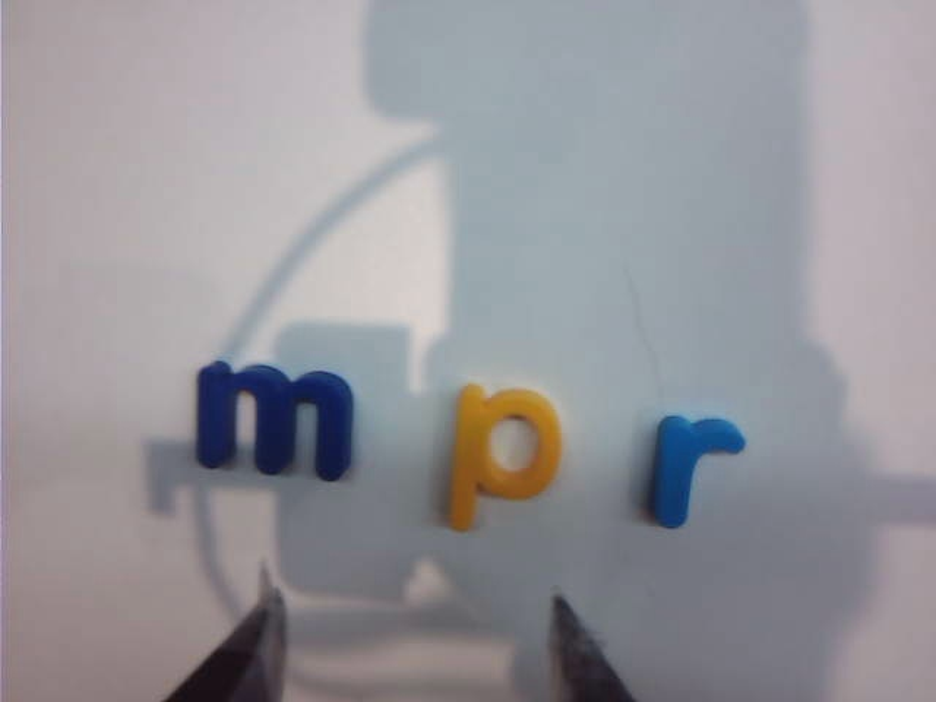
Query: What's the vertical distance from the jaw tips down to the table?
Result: Approx. 2.1 inches.
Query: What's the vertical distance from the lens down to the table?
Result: Approx. 5.5 inches.
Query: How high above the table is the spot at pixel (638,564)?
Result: Approx. 0.0 inches.
